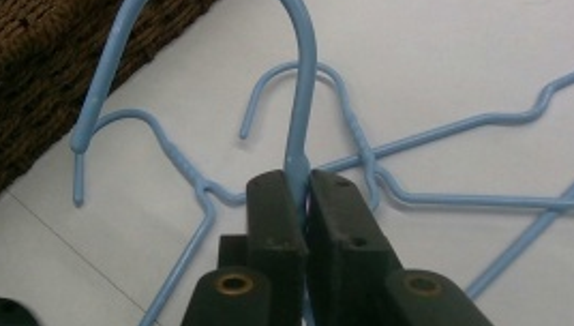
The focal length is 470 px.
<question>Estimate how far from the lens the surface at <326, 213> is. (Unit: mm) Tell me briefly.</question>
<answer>From where the picture was taken, the surface at <326, 213> is about 88 mm away.</answer>
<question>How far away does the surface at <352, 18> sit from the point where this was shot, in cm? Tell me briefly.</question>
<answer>From the lens, the surface at <352, 18> is about 28.4 cm away.</answer>
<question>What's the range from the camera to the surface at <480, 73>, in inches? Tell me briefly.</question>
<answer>The distance between the lens and the surface at <480, 73> is 9.7 in.</answer>
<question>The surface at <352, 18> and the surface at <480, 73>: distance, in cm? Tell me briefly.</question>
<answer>The distance separating the surface at <352, 18> and the surface at <480, 73> is roughly 8.1 cm.</answer>
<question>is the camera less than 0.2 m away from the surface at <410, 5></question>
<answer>No</answer>
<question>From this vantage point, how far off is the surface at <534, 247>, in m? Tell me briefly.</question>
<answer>In camera coordinates, the surface at <534, 247> has a depth of 0.192 m.</answer>
